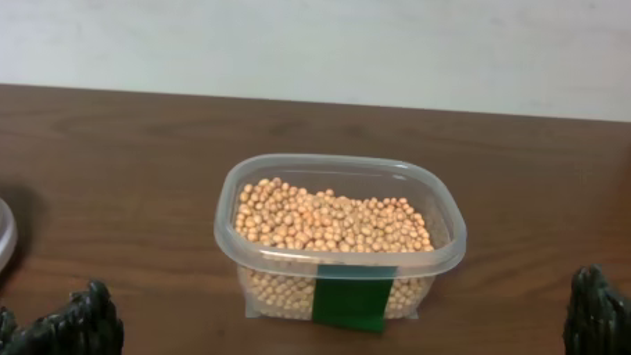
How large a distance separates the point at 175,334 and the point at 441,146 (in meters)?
0.383

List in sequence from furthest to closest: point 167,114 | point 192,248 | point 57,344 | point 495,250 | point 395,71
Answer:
point 395,71, point 167,114, point 495,250, point 192,248, point 57,344

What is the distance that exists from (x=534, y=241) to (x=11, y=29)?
24.95 inches

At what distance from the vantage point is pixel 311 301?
283 mm

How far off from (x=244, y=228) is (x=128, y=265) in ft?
0.367

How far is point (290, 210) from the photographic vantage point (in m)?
0.317

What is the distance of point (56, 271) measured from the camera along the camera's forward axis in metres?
0.329

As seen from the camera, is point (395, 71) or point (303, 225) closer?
point (303, 225)

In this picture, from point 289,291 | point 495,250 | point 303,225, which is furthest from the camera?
point 495,250

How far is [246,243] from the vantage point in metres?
0.261

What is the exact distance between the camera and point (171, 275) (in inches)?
13.20

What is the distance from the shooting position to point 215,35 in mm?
572

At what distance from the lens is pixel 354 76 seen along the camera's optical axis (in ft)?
2.017

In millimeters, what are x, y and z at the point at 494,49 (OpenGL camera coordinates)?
(247, 177, -608)

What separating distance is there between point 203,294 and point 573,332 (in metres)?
0.273

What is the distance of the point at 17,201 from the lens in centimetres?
39.2

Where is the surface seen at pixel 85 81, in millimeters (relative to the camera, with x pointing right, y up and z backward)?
(-299, 126, -590)

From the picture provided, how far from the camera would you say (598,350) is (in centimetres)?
7.8

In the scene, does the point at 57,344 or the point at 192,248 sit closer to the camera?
the point at 57,344

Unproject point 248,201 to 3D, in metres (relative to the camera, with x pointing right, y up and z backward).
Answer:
(-0.046, -0.017, -0.316)

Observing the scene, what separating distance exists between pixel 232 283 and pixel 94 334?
0.247 m

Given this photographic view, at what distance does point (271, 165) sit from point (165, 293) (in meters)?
0.117

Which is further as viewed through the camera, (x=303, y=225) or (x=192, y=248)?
(x=192, y=248)
